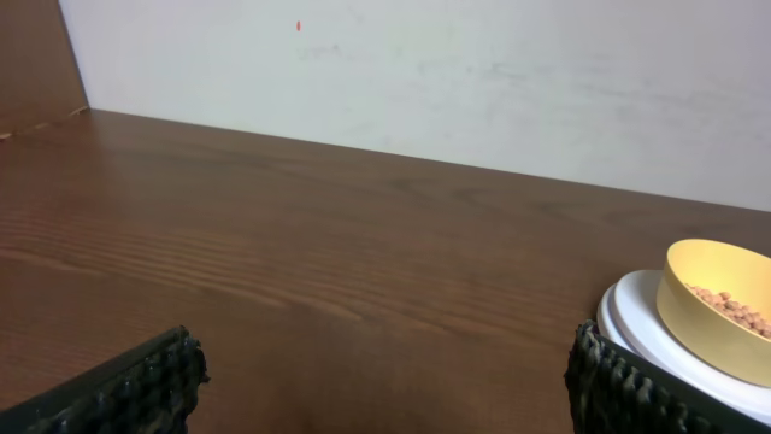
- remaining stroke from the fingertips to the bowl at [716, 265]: 20 centimeters
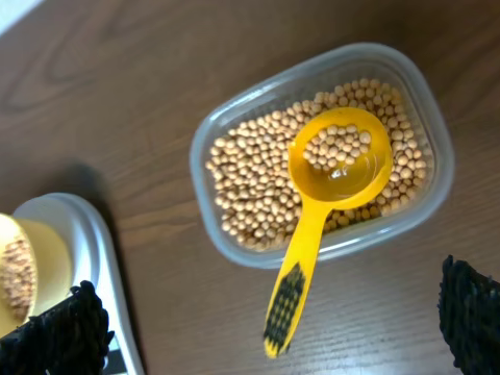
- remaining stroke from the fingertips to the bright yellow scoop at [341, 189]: 13 centimeters
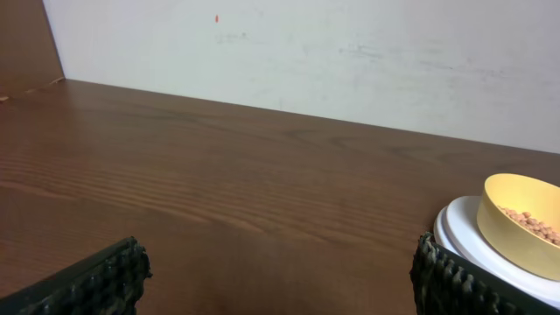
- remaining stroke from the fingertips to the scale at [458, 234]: 16 centimeters
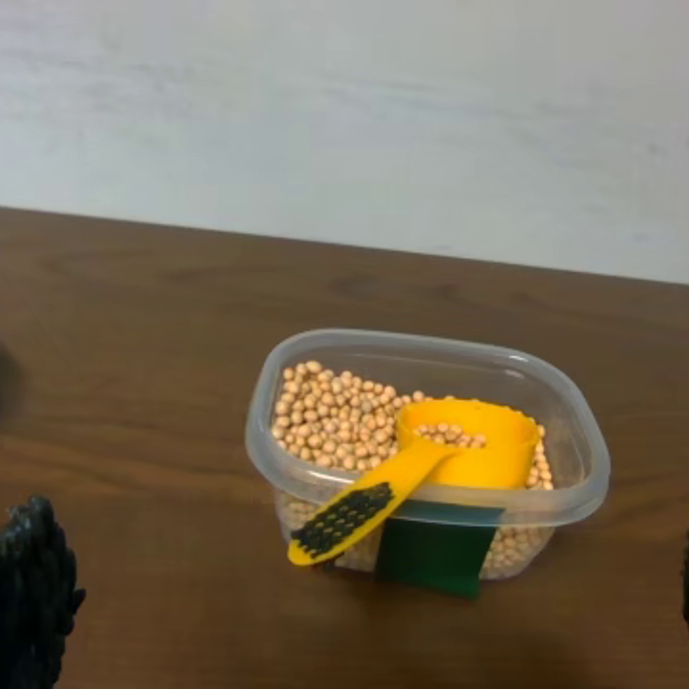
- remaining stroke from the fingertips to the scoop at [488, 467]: 15 centimeters
